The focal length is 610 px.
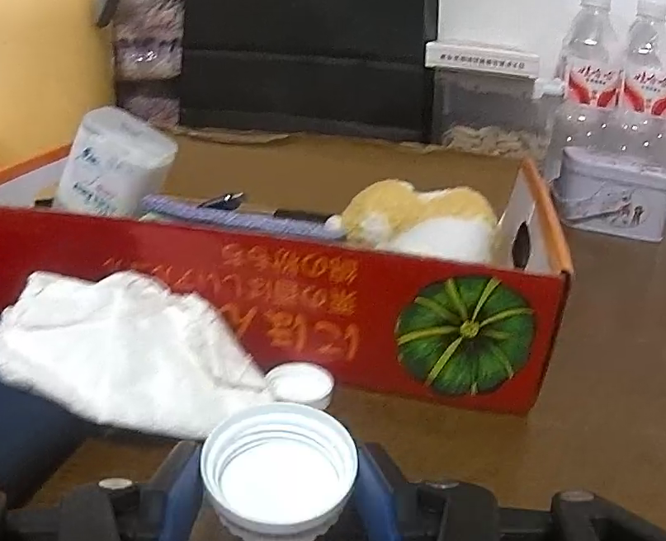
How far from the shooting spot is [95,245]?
0.280 m

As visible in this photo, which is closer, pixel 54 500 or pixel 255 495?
pixel 255 495

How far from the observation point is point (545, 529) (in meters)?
0.089

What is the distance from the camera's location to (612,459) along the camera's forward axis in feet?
0.796

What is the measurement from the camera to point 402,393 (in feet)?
0.909

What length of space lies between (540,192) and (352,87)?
275 millimetres

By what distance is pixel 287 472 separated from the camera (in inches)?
5.53

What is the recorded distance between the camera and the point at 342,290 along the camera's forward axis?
0.858 ft

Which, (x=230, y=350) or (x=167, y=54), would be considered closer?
(x=230, y=350)

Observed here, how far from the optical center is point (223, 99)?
2.024ft

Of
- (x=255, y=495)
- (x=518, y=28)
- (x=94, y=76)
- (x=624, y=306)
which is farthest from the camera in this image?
(x=518, y=28)

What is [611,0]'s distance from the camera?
54.6 cm

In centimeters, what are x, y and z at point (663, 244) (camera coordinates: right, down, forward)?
(31.2, -2.8, 52.1)

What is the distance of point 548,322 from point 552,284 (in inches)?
0.70

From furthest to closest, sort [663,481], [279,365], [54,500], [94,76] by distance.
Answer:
[94,76] > [279,365] > [663,481] > [54,500]

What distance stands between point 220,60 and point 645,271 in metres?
0.450

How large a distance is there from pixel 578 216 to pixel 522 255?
0.732 feet

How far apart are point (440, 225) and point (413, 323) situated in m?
0.106

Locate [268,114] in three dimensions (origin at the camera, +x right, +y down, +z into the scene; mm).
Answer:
(-63, -159, 608)

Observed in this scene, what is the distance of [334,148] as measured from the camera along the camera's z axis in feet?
1.541

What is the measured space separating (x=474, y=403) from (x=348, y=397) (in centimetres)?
5.8

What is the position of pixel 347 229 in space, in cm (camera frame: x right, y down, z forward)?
(0.9, -2.7, 40.1)

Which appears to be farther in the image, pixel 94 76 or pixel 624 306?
pixel 94 76
